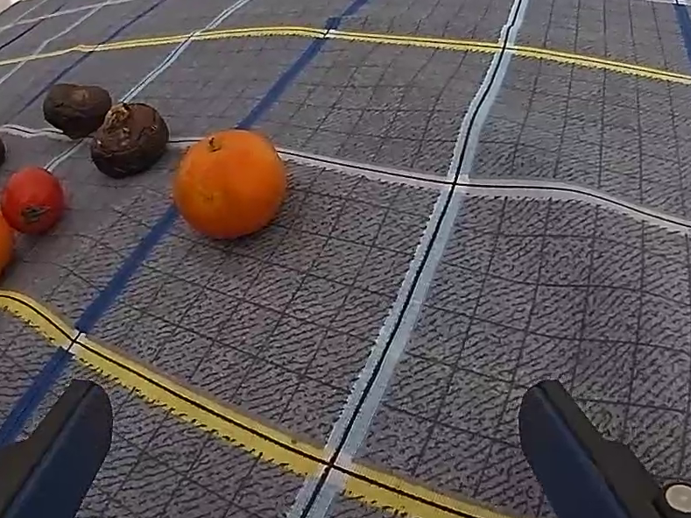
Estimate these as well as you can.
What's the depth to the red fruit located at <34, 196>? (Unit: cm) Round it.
21 cm
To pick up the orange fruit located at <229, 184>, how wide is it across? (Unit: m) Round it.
0.04 m
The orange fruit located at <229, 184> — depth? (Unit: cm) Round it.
18 cm
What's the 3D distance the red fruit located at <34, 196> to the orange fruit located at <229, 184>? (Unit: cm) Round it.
10 cm
